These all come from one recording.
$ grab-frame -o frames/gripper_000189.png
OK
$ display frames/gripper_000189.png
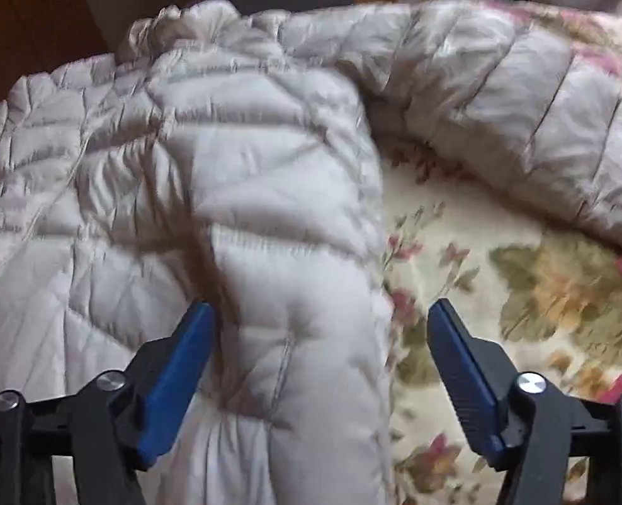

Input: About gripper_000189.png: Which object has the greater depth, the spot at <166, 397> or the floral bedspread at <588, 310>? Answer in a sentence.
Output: Comparing the spot at <166, 397> with the floral bedspread at <588, 310>, the object at greater depth is the floral bedspread at <588, 310>.
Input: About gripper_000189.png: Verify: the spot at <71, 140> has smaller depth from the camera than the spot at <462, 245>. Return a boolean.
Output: False
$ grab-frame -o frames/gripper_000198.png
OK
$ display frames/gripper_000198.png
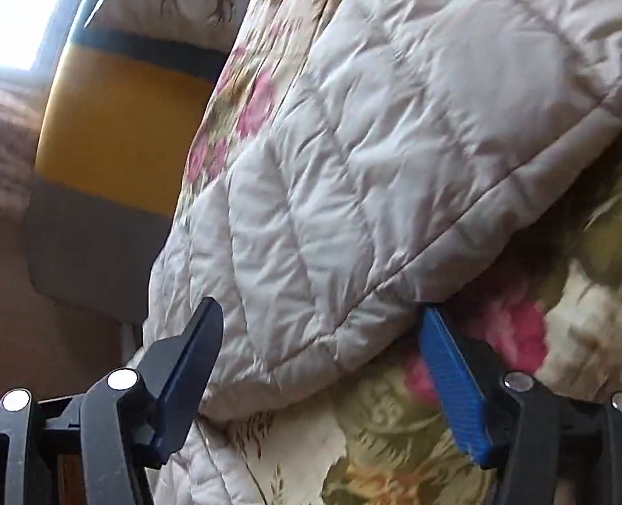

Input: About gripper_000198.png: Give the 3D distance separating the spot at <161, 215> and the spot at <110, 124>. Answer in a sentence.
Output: From the spot at <161, 215> to the spot at <110, 124> it is 288mm.
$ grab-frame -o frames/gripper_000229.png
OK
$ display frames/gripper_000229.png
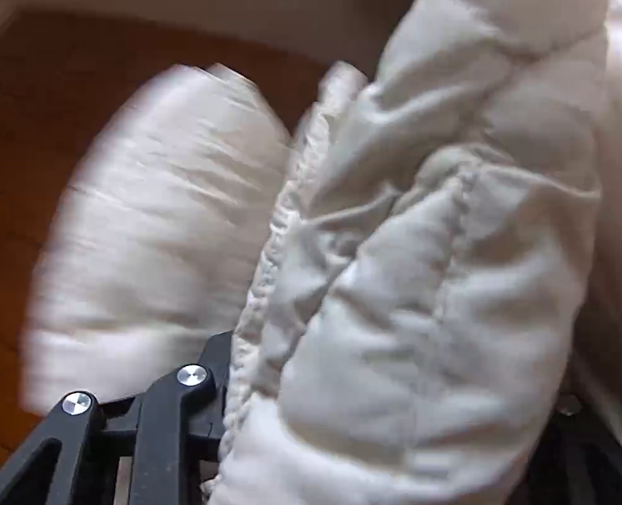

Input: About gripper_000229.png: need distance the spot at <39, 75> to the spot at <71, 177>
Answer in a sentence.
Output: The vector from the spot at <39, 75> to the spot at <71, 177> has a length of 622mm.
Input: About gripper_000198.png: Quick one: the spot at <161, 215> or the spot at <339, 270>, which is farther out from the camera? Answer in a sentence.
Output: Measured from the camera, the farther of the spot at <339, 270> and the spot at <161, 215> is the spot at <161, 215>.
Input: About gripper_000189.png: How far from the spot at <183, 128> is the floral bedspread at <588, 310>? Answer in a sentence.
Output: distance from the floral bedspread at <588, 310> to the spot at <183, 128> is roughly 248mm
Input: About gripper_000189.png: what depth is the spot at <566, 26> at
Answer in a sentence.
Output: Looking through the camera, the spot at <566, 26> is about 206mm away.
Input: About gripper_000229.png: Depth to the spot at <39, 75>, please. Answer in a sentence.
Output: The spot at <39, 75> appears at a camera distance of 1336mm.
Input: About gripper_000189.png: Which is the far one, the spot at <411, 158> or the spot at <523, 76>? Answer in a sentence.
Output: Of the spot at <411, 158> and the spot at <523, 76>, the one farther from the camera is the spot at <411, 158>.
